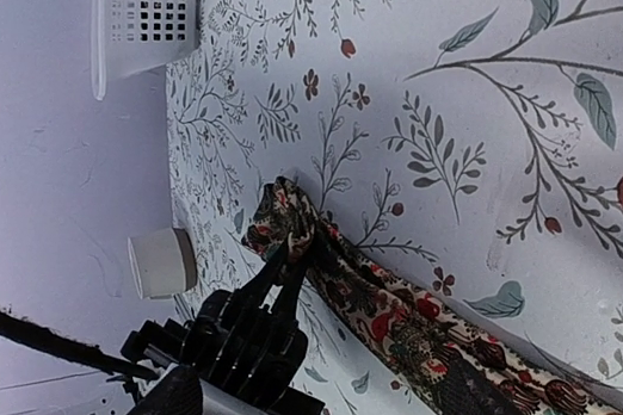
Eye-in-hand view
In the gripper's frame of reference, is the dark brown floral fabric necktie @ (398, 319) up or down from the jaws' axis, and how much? 0.047 m down
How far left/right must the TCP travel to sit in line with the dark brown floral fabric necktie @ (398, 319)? 0.036 m right
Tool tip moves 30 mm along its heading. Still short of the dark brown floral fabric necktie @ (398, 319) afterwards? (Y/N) Y
